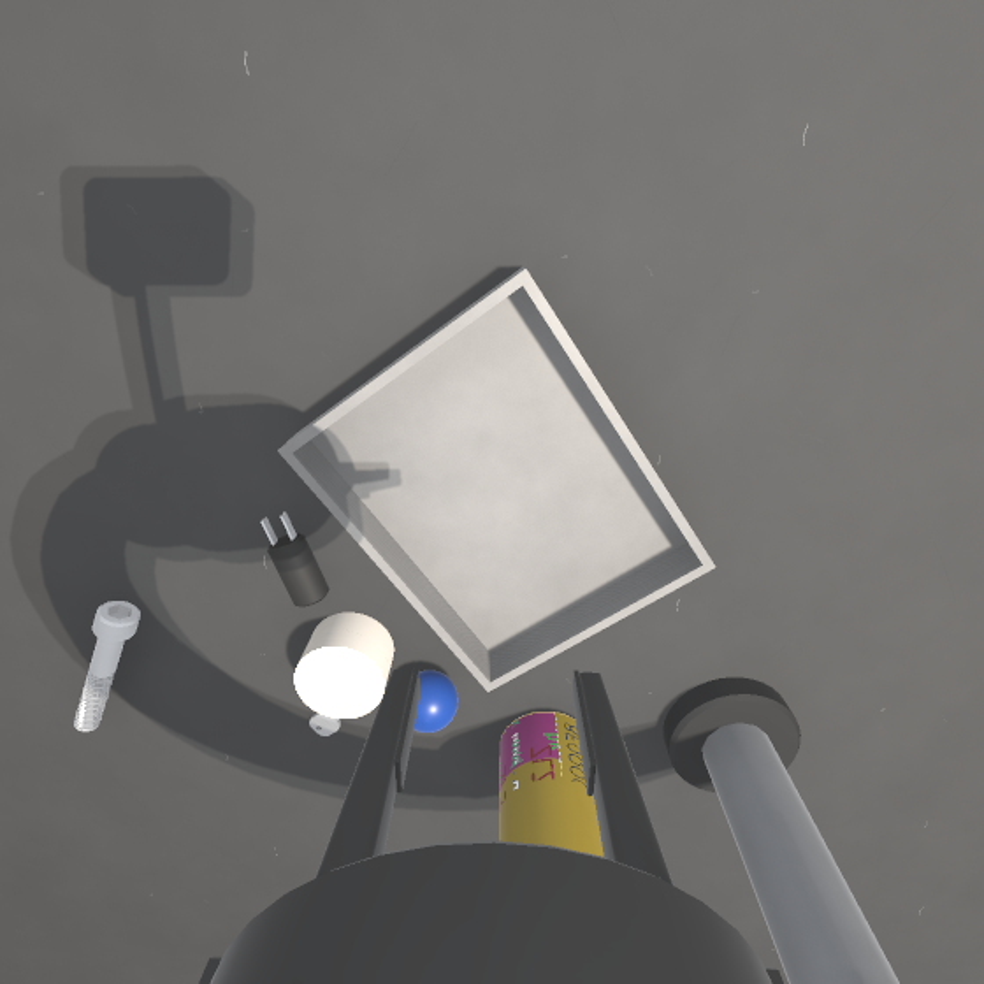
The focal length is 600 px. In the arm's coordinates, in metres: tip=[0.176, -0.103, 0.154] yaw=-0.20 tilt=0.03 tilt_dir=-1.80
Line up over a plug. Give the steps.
Plug: pixel (296, 564)
Spot straight below the gripper: (499, 450)
Error right in the image ~ -0.122 m
Error up in the image ~ -0.069 m
Image right, in the arm's axes = (cos(yaw), sin(yaw)) = (cos(-0.20), sin(-0.20)) = (0.980, -0.199)
Image up, in the arm's axes = (-sin(yaw), cos(yaw)) = (0.199, 0.980)
Move = error right * image right + error up * image up = -0.122 * (0.980, -0.199) + (-0.069) * (0.199, 0.980) = (-0.133, -0.043) m
New position = tip + move = (0.176, -0.103) + (-0.133, -0.043) = (0.043, -0.146) m
Distance to move = sqrt((-0.133)**2 + (-0.043)**2) = 0.140 m
Lined up before moving (within 0.02 m)? 0.140 >= 0.02, so no
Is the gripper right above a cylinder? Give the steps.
Cylinder: pixel (345, 666)
Spot straight below the gripper: (499, 450)
Error right in the image ~ -0.094 m
Error up in the image ~ -0.131 m
Image right, in the arm's axes = (cos(yaw), sin(yaw)) = (cos(-0.20), sin(-0.20)) = (0.980, -0.199)
Image up, in the arm's axes = (-sin(yaw), cos(yaw)) = (0.199, 0.980)
Move = error right * image right + error up * image up = -0.094 * (0.980, -0.199) + (-0.131) * (0.199, 0.980) = (-0.118, -0.110) m
New position = tip + move = (0.176, -0.103) + (-0.118, -0.110) = (0.058, -0.213) m
Distance to move = sqrt((-0.118)**2 + (-0.110)**2) = 0.161 m
Lined up (within 0.02 m)? 0.161 >= 0.02, so no
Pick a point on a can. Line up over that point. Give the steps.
Can: pixel (545, 786)
Spot straight below the gripper: (499, 450)
Error right in the image ~ 0.031 m
Error up in the image ~ -0.193 m
Image right, in the arm's axes = (cos(yaw), sin(yaw)) = (cos(-0.20), sin(-0.20)) = (0.980, -0.199)
Image up, in the arm's axes = (-sin(yaw), cos(yaw)) = (0.199, 0.980)
Move = error right * image right + error up * image up = 0.031 * (0.980, -0.199) + (-0.193) * (0.199, 0.980) = (-0.008, -0.195) m
New position = tip + move = (0.176, -0.103) + (-0.008, -0.195) = (0.168, -0.298) m
Distance to move = sqrt((-0.008)**2 + (-0.195)**2) = 0.195 m
Lined up before moving (within 0.02 m)? 0.195 >= 0.02, so no
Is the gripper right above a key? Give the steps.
Key: pixel (324, 724)
Spot straight below the gripper: (499, 450)
Error right in the image ~ -0.123 m
Error up in the image ~ -0.210 m
Image right, in the arm's axes = (cos(yaw), sin(yaw)) = (cos(-0.20), sin(-0.20)) = (0.980, -0.199)
Image up, in the arm's axes = (-sin(yaw), cos(yaw)) = (0.199, 0.980)
Move = error right * image right + error up * image up = -0.123 * (0.980, -0.199) + (-0.210) * (0.199, 0.980) = (-0.162, -0.181) m
New position = tip + move = (0.176, -0.103) + (-0.162, -0.181) = (0.014, -0.284) m
Distance to move = sqrt((-0.162)**2 + (-0.181)**2) = 0.243 m
Lined up (within 0.02 m)? 0.243 >= 0.02, so no
